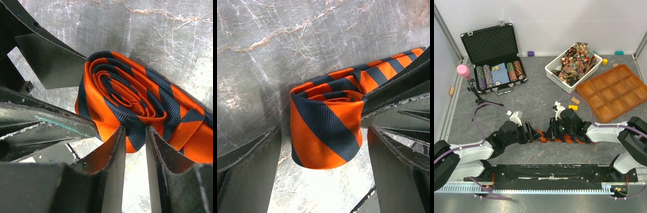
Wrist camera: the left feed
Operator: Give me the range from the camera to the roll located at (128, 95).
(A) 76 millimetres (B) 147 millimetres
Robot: B
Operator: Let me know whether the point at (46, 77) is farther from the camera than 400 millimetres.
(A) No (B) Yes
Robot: A
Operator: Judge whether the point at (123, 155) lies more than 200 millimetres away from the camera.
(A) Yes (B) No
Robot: B
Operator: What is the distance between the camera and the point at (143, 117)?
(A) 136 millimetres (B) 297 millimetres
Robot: A
